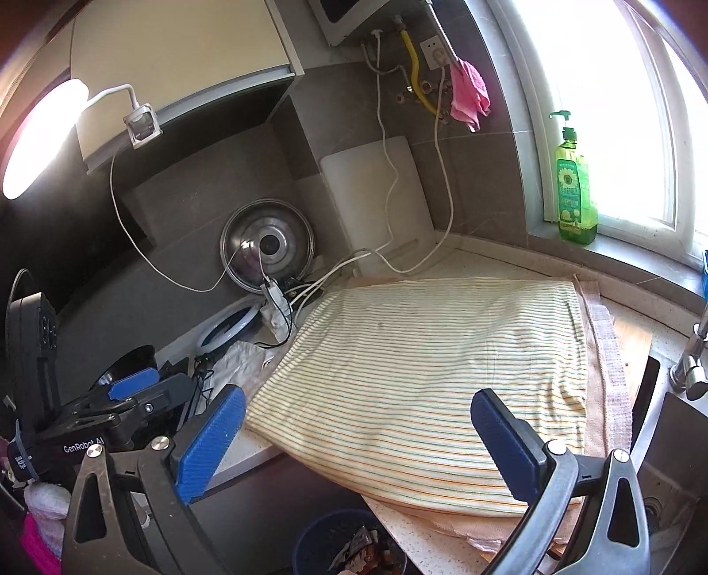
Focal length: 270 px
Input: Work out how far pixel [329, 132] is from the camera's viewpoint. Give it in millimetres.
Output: Close to 576 mm.
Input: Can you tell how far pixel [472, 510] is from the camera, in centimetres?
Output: It's 20.1 cm away.
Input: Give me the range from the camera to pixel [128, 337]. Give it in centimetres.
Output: Maybe 67.0 cm.
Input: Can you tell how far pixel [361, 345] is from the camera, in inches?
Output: The camera is 20.1 in from pixel [361, 345].
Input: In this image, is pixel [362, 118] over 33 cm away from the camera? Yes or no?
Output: yes
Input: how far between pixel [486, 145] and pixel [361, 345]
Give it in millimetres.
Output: Best guess: 515 mm.
